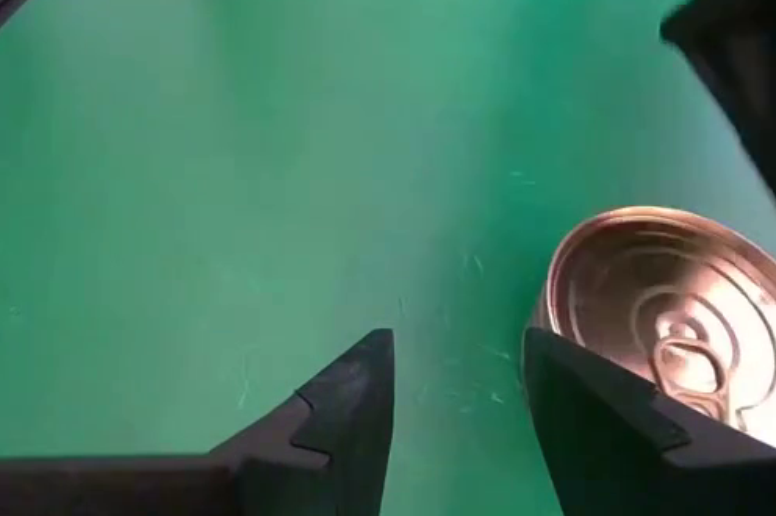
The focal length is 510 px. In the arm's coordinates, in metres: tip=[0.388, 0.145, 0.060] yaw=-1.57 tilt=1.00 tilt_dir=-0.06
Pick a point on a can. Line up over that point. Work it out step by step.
Can: at (684, 332)
Spot straight below the gripper: (431, 446)
Error right in the picture ~ 0.077 m
Error up in the picture ~ 0.027 m
Picture right, in the arm's axes = (cos(yaw), sin(yaw)) = (cos(-1.57), sin(-1.57)) = (0.001, -1.000)
Picture up, in the arm's axes = (-sin(yaw), cos(yaw)) = (1.000, 0.001)
Move = error right * picture right + error up * picture up = 0.077 * (0.001, -1.000) + 0.027 * (1.000, 0.001) = (0.027, -0.077) m
Goal = tip + move = (0.388, 0.145) + (0.027, -0.077) = (0.415, 0.068) m
Length of the move = sqrt(0.027**2 + (-0.077)**2) = 0.082 m
Lined up already (within 0.02 m)? 0.082 >= 0.02, so no
